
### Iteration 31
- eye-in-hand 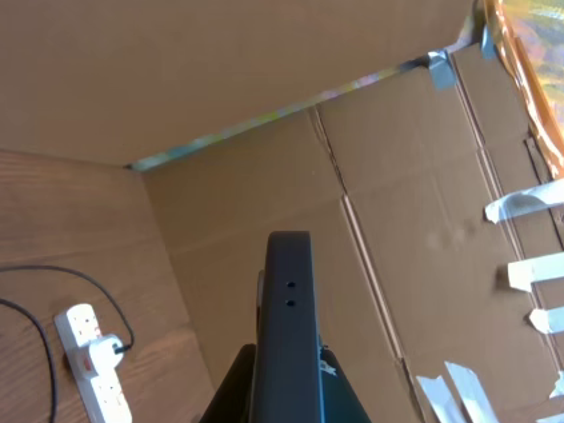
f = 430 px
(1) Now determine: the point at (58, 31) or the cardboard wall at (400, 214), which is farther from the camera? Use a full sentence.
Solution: Of the point at (58, 31) and the cardboard wall at (400, 214), the more distant from the viewpoint is the cardboard wall at (400, 214).
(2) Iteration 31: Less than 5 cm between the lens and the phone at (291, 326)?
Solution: No.
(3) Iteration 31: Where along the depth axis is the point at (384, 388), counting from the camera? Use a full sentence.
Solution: From the lens, the point at (384, 388) is about 94.5 cm away.

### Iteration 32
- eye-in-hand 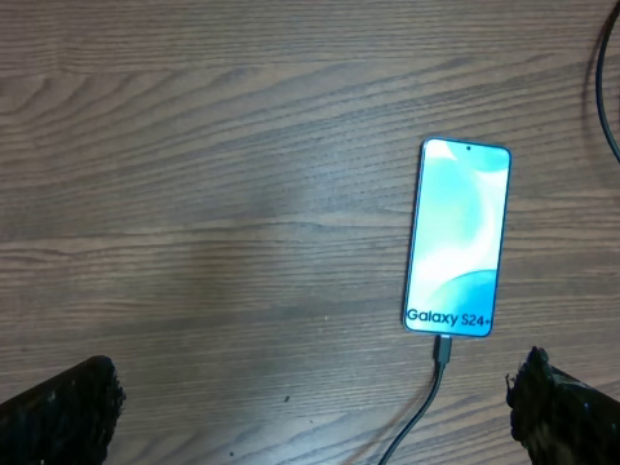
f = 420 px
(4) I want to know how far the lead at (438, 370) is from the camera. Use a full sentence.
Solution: Relative to the camera, the lead at (438, 370) sits at a depth of 33.9 cm.
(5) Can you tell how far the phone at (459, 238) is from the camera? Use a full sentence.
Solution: From the viewpoint of this photo, the phone at (459, 238) is 33.6 cm away.
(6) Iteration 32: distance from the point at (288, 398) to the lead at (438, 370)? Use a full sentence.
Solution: The estimated distance from the lead at (438, 370) to the point at (288, 398) is 12.4 cm.
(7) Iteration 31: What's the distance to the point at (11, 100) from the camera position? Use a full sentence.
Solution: The distance between the lens and the point at (11, 100) is 53.2 cm.
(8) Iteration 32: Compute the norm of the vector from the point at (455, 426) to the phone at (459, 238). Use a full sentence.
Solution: The distance of the point at (455, 426) from the phone at (459, 238) is about 15.9 cm.
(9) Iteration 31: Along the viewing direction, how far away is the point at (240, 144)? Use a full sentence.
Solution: The estimated depth of the point at (240, 144) from the camera is 99.5 cm.
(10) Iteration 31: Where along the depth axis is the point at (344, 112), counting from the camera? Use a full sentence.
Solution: From where the picture was taken, the point at (344, 112) is about 95.2 cm away.
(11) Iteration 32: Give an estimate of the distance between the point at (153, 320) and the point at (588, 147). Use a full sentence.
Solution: The Euclidean distance from the point at (153, 320) to the point at (588, 147) measures 39.0 cm.
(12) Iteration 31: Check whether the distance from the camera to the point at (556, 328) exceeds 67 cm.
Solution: Yes.
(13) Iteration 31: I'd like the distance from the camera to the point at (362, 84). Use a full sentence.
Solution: The picture puts the point at (362, 84) at a depth of 94.7 cm.
